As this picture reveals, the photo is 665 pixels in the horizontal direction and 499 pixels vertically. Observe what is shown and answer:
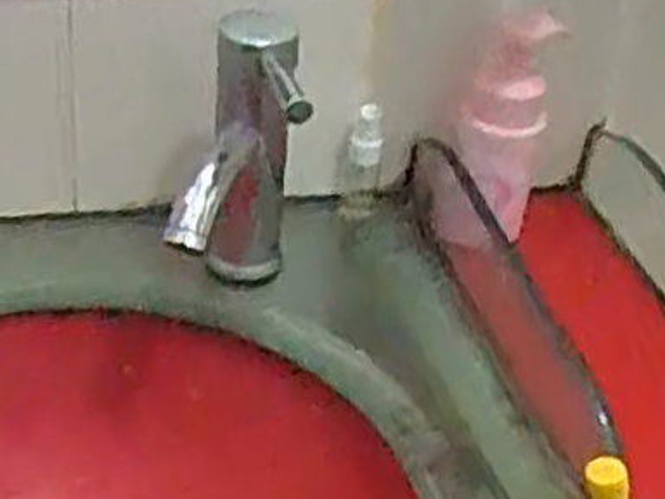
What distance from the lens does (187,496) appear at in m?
0.76

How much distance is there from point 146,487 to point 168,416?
0.05 meters

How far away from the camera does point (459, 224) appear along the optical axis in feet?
2.75

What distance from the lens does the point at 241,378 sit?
778mm

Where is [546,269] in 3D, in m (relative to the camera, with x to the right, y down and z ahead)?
(0.160, 0.015, 0.911)

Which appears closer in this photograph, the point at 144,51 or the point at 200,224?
the point at 200,224

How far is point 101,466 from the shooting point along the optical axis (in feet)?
2.49

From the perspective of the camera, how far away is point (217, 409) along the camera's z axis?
0.77 metres

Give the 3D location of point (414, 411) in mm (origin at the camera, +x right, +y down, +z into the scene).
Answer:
(48, 96, 717)

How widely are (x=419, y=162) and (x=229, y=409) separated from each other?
0.23 m

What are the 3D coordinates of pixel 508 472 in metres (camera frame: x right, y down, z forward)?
(0.098, 0.124, 0.679)

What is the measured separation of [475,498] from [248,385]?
0.18 meters

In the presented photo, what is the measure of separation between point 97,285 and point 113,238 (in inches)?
1.48

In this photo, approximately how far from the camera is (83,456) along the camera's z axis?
2.475 feet

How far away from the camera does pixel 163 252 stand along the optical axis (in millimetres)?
782

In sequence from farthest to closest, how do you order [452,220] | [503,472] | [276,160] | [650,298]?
[650,298] → [452,220] → [276,160] → [503,472]

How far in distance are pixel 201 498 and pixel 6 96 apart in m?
0.37

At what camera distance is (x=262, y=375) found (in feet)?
2.54

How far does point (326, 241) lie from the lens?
88.8cm

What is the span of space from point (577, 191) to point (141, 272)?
0.34 meters

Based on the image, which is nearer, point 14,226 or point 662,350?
point 14,226

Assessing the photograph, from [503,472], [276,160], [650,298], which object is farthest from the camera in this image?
[650,298]

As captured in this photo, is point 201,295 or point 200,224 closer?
point 200,224
